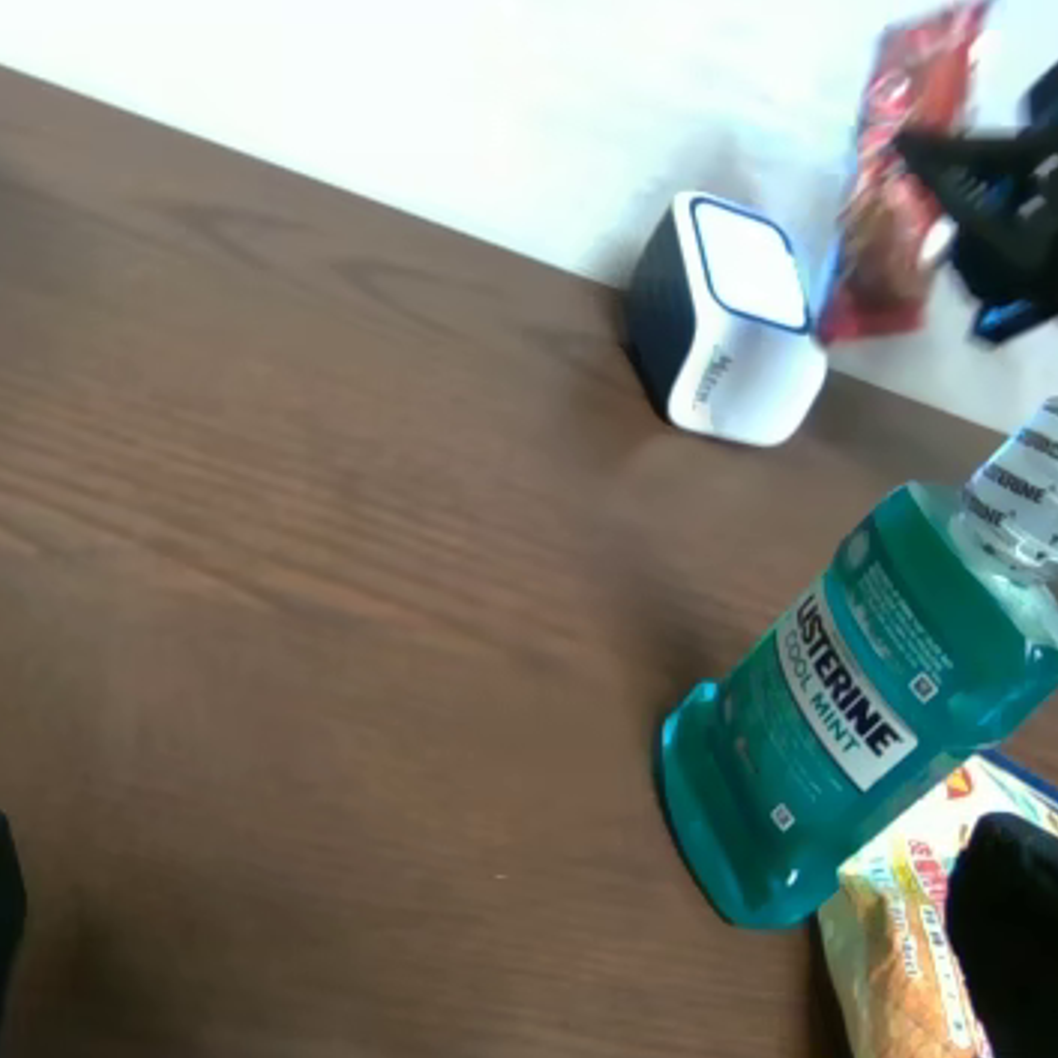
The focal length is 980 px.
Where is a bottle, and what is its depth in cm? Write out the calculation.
Location: (915, 654)
Edges: (832, 565), (1003, 736)
Apparent size = √((1003 - 832)² + (736 - 565)²) = 242 px
Real size ≈ 6.0 cm
Depth = focal length · real size / apparent size = 980 · 6.0 / 242 = 24.3 cm
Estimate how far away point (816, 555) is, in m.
0.488
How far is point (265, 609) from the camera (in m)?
0.317
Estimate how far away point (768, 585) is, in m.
0.449
